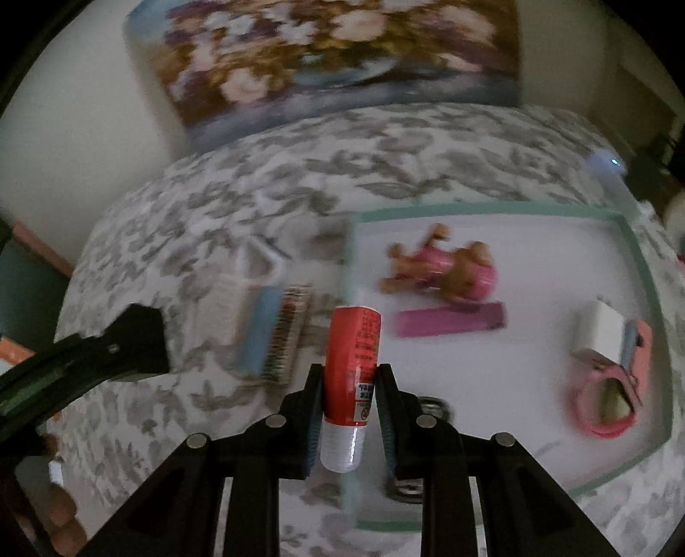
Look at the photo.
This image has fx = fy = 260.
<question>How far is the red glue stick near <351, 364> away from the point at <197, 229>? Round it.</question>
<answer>Roughly 30 centimeters.</answer>
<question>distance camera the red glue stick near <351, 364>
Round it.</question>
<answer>I'd say 11 centimeters.</answer>
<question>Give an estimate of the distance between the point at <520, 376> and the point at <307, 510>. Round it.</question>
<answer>Close to 18 centimeters.</answer>
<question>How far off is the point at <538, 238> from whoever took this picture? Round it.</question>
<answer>The camera is 19 centimeters from the point at <538, 238>.</answer>
